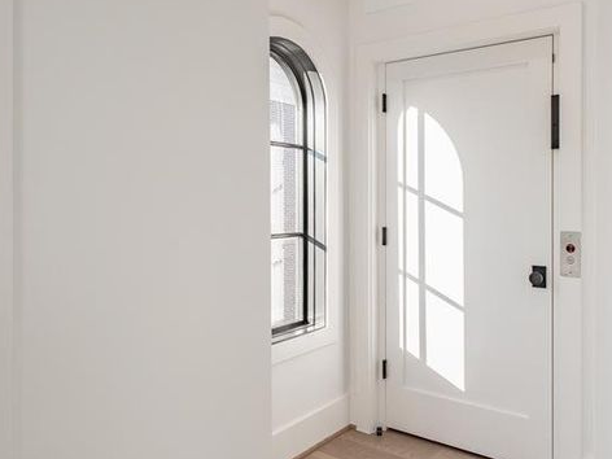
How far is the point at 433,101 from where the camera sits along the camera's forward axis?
2.71 metres

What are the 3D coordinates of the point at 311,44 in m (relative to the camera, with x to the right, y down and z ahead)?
(0.04, -0.93, 2.75)

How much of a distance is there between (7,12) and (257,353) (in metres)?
1.17

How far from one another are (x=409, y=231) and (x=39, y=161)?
1910mm

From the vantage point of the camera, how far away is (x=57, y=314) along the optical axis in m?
1.38

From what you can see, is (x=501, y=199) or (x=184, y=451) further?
(x=501, y=199)

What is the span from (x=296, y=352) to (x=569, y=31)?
194 cm

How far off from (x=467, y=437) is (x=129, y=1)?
7.85 ft

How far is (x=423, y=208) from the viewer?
2789mm

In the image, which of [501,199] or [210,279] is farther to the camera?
[501,199]

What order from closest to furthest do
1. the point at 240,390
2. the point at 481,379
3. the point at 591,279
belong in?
the point at 240,390 < the point at 591,279 < the point at 481,379

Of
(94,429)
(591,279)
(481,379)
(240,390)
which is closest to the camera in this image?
(94,429)

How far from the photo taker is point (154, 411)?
1601 millimetres

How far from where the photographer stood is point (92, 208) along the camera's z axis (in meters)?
1.44

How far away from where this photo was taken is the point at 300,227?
297 cm

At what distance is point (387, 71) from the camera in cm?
288

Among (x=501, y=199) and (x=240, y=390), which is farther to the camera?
(x=501, y=199)

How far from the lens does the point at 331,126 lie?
2.90 m

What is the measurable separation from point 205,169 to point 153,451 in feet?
2.62

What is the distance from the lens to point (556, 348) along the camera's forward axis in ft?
7.70

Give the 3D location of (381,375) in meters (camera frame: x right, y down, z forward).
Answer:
(0.43, 0.79, 3.01)

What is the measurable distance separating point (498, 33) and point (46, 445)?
2.27 meters

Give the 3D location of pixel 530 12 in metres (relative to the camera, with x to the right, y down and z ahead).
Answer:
(1.00, -0.97, 2.30)
